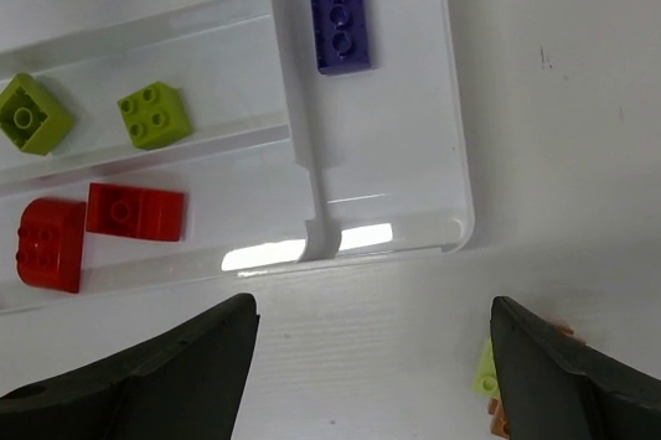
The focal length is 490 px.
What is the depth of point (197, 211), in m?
0.316
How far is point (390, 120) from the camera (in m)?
0.298
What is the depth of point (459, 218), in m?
0.294
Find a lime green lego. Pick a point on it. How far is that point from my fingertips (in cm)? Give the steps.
Where the fingertips would meet: at (371, 307), depth ≈ 14.9 cm
Lime green lego: at (30, 117), depth ≈ 31.7 cm
Forward = object depth - fingertip depth = 31.7 - 14.9 = 16.8 cm
Right of the fingertips ≈ -23.2 cm
Down from the fingertips ≈ -10.3 cm
Distance = √(forward² + right² + down²) = √(16.8² + (-23.2)² + (-10.3)²) = 30.4 cm
